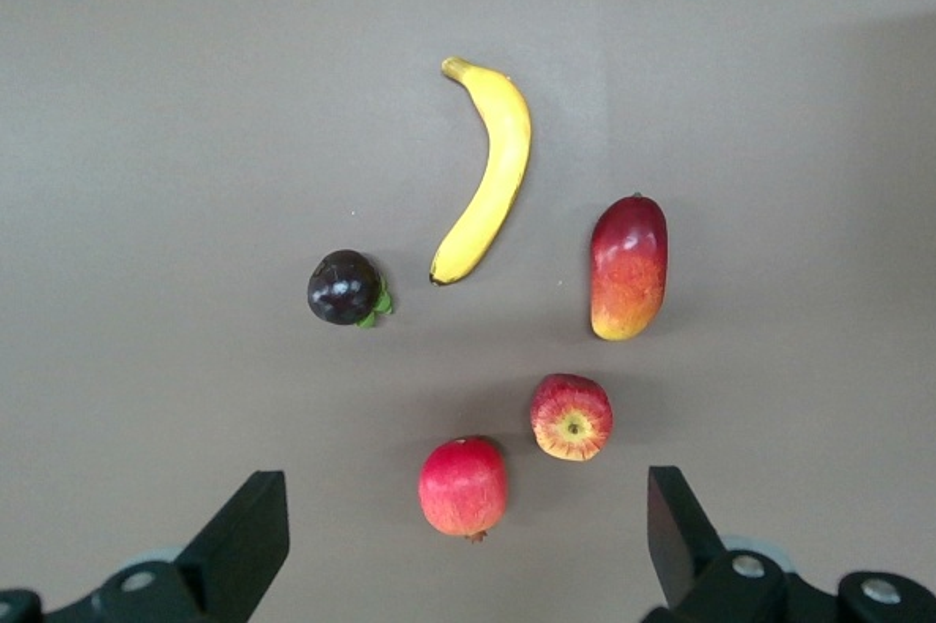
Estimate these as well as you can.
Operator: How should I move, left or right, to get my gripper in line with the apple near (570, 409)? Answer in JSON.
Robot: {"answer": "right"}
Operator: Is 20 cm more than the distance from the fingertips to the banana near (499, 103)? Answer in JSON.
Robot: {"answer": false}
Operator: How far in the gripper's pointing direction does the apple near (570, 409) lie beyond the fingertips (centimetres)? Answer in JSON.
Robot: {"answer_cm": 31.9}
